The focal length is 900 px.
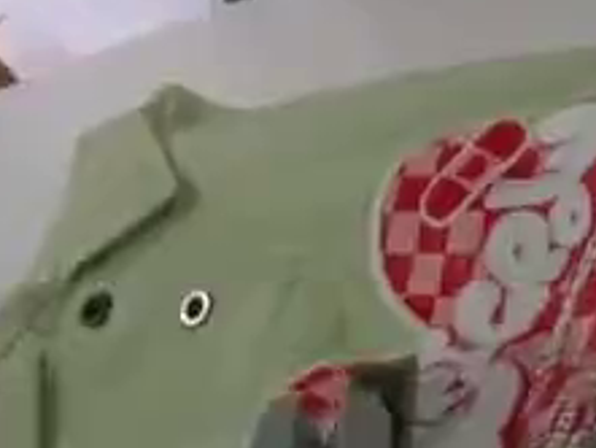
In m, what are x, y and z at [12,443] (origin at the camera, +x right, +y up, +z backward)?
(-0.102, -0.080, -0.361)

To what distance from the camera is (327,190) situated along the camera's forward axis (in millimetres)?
336

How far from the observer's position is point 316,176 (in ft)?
1.14

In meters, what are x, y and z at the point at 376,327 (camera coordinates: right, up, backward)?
(0.024, -0.031, -0.268)

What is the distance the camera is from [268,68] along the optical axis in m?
0.51

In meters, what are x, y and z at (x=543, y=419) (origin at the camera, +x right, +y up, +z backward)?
(0.055, -0.044, -0.197)

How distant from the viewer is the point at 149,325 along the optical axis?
35.6 cm

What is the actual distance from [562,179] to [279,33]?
326 millimetres

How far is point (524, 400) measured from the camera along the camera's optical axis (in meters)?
0.20

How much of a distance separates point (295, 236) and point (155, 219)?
90mm

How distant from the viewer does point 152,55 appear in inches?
24.92

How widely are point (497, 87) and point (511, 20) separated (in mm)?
91

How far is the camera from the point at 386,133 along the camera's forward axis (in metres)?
0.33

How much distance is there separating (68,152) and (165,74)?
7.5cm

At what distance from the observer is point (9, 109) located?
729mm

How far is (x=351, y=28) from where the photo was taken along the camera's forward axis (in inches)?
19.04

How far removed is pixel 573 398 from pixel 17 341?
28.0cm
